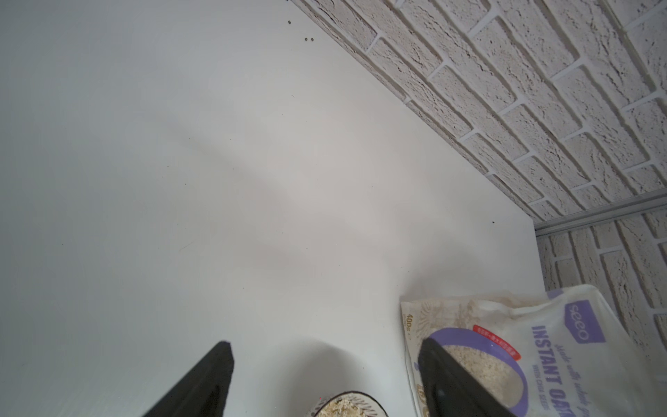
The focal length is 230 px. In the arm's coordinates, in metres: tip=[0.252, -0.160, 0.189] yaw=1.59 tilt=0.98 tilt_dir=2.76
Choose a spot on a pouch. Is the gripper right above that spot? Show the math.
Pouch: at (541, 346)
Where the gripper would land: (239, 330)
Error right in the picture ≈ 0.251 m
Error up in the picture ≈ -0.014 m
Picture right, in the arm's axes = (cos(yaw), sin(yaw)) = (cos(1.59), sin(1.59)) = (-0.019, 1.000)
Picture up, in the arm's axes = (-sin(yaw), cos(yaw)) = (-1.000, -0.019)
Move = error right × picture right + error up × picture up = 0.251 × (-0.019, 1.000) + (-0.014) × (-1.000, -0.019) = (0.009, 0.251) m
New position = tip + move = (0.252, -0.160) + (0.009, 0.251) = (0.261, 0.091) m
Length of the move = √(0.009² + 0.251²) = 0.251 m
Lined up (within 0.02 m)? 0.251 ≥ 0.02, so no
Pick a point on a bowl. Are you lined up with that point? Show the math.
Bowl: at (360, 399)
Where the gripper would land: (239, 330)
Error right in the picture ≈ 0.110 m
Error up in the picture ≈ -0.057 m
Picture right, in the arm's axes = (cos(yaw), sin(yaw)) = (cos(1.59), sin(1.59)) = (-0.019, 1.000)
Picture up, in the arm's axes = (-sin(yaw), cos(yaw)) = (-1.000, -0.019)
Move = error right × picture right + error up × picture up = 0.110 × (-0.019, 1.000) + (-0.057) × (-1.000, -0.019) = (0.055, 0.111) m
New position = tip + move = (0.252, -0.160) + (0.055, 0.111) = (0.307, -0.049) m
Length of the move = √(0.055² + 0.111²) = 0.124 m
Lined up (within 0.02 m)? 0.124 ≥ 0.02, so no
